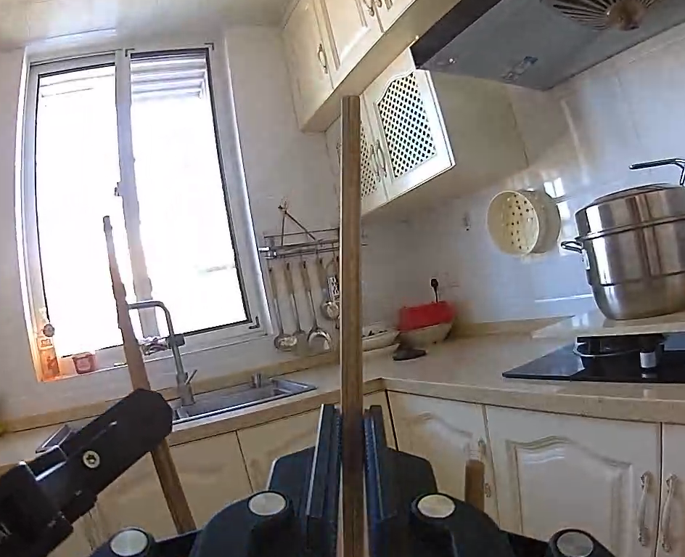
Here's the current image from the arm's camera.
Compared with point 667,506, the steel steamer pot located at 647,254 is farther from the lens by 222 mm.
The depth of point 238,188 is 1815 mm.
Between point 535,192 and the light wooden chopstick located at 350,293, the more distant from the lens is point 535,192.
